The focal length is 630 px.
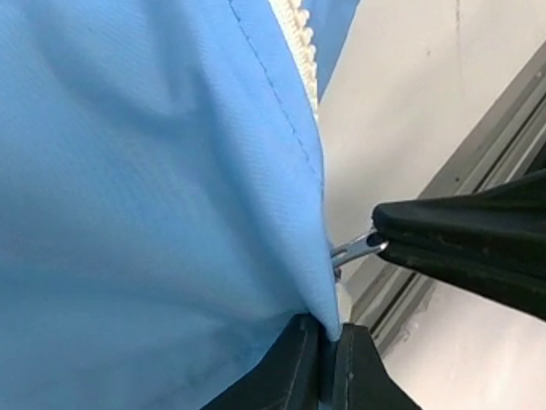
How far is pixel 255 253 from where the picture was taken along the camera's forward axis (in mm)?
131

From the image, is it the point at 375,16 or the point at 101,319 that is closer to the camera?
the point at 101,319

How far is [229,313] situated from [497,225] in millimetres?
64

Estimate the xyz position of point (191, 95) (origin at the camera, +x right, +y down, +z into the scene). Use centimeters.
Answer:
(-1.4, -2.0, 12.0)

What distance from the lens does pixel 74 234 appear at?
134mm

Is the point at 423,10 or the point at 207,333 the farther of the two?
the point at 423,10

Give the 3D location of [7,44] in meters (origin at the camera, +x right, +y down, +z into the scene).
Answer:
(-0.047, -0.028, 0.121)

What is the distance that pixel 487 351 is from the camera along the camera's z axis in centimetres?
38.2

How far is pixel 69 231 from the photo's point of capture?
0.438 feet

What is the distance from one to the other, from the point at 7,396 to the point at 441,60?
1.058 feet

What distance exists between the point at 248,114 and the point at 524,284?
70 millimetres

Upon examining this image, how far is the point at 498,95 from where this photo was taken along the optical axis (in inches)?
17.18

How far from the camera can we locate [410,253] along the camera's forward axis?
5.75 inches

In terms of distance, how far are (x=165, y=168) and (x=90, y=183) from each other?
1.5 cm

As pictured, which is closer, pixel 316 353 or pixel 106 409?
pixel 316 353

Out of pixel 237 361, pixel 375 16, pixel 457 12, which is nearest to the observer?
pixel 237 361

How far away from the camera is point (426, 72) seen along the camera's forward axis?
38.7 cm

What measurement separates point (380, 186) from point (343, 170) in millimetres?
29

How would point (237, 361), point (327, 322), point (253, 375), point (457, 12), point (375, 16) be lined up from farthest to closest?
point (457, 12)
point (375, 16)
point (237, 361)
point (327, 322)
point (253, 375)

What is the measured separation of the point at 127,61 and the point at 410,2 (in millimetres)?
303

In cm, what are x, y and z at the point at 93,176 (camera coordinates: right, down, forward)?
(-3.4, -0.5, 12.7)

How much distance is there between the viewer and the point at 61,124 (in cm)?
12.5

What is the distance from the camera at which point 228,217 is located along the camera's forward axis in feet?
0.42
